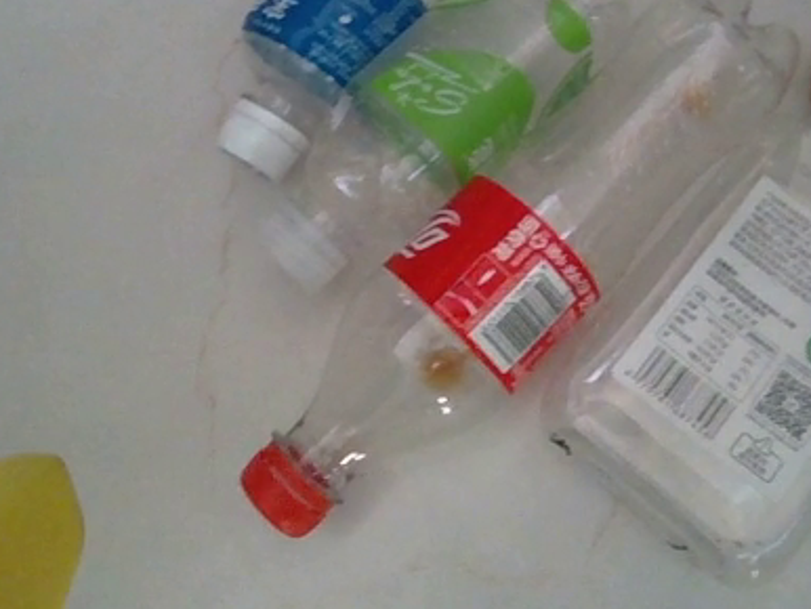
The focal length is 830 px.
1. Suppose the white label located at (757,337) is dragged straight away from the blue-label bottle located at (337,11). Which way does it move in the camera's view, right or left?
right
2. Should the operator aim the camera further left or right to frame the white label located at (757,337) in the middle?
right
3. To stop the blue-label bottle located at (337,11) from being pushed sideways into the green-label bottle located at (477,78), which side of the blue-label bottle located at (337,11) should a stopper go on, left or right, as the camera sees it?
right
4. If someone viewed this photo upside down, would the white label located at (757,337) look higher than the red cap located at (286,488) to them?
no
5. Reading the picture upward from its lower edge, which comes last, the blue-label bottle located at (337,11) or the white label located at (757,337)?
the blue-label bottle
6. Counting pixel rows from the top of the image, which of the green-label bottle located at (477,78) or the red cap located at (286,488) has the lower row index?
the green-label bottle
